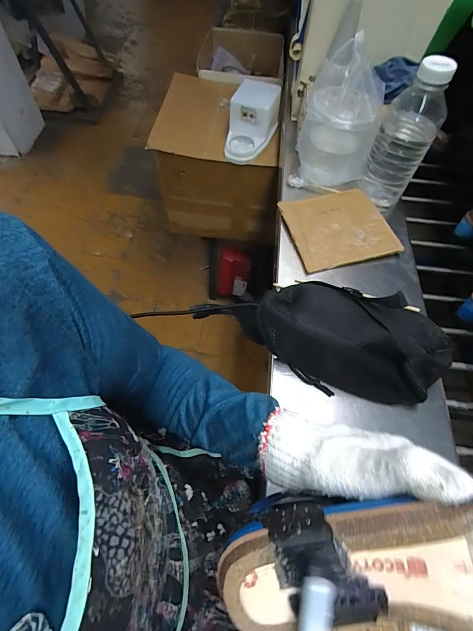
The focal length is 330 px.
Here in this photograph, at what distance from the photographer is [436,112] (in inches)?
20.65

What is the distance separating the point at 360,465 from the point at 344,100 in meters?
0.586

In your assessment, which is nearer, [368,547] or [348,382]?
[368,547]

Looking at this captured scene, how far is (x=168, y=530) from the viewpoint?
302mm

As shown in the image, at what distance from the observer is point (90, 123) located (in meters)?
2.085

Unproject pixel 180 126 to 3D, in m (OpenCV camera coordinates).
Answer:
(-0.142, -0.480, 0.834)

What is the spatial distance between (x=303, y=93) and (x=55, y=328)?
0.779 metres

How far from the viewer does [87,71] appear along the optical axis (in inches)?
88.74

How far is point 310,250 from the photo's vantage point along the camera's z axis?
575 mm

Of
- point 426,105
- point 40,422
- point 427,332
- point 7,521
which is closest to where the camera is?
point 7,521

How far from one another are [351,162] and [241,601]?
0.665 metres

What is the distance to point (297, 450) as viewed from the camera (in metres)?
0.241

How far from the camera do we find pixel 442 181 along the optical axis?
77.8 cm

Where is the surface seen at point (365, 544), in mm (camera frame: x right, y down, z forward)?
(71, 126, 186)

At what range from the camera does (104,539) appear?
0.173 meters

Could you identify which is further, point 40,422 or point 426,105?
point 426,105

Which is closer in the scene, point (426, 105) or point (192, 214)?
point (426, 105)

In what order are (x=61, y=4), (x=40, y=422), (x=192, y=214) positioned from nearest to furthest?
(x=40, y=422) → (x=192, y=214) → (x=61, y=4)

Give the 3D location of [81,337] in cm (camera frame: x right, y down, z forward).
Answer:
(-9.7, 1.3, 20.7)

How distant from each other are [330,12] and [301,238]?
1.433 ft

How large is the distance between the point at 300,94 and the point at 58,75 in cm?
219.1

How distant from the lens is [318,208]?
0.618 metres

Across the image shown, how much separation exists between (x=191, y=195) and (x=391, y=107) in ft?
1.791
